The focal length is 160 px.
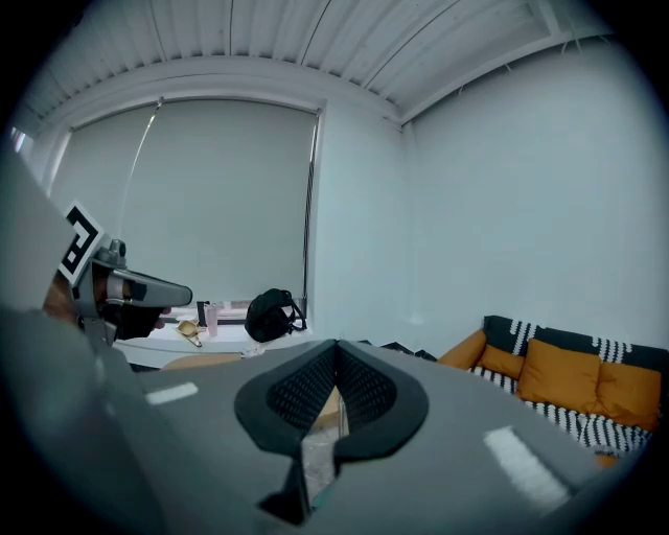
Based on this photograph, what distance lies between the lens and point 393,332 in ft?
5.198

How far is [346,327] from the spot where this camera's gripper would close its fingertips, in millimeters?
1327

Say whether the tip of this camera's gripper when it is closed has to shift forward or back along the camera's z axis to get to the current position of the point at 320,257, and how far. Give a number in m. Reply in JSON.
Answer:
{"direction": "forward", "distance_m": 1.091}

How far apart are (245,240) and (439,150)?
1980 mm

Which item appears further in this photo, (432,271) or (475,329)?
(432,271)

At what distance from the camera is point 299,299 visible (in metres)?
1.413

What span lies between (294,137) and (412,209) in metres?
1.399

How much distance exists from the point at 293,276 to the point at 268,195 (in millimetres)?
729

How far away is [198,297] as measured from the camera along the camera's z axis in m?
1.030

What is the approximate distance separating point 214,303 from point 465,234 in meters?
2.059

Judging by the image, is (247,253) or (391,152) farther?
(391,152)

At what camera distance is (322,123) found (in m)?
1.180

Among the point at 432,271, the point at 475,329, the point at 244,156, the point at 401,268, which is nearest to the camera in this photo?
the point at 475,329

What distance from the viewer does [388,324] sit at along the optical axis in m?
1.539

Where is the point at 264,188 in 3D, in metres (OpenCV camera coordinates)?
(-0.604, -0.643, 1.194)

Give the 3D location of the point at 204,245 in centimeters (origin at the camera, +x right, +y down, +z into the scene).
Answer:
(-104.4, -15.5, 103.1)

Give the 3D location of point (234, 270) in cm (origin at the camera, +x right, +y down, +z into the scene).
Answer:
(-82.4, 4.5, 115.0)

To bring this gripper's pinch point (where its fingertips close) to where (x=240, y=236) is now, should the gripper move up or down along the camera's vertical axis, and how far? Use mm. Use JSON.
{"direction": "up", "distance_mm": 278}

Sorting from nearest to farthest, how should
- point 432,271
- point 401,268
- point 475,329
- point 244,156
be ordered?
point 475,329
point 244,156
point 432,271
point 401,268

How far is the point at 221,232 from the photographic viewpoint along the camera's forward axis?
1.080m

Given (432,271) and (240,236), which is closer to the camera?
(240,236)

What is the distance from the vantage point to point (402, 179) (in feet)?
4.975

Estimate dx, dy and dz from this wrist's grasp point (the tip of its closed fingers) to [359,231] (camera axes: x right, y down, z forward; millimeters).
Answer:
(201, -337, 1217)

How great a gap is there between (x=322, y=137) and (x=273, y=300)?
55.76 inches

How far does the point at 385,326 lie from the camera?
1.523 meters

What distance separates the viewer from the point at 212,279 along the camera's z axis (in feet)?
3.538

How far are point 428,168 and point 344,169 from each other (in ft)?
2.912
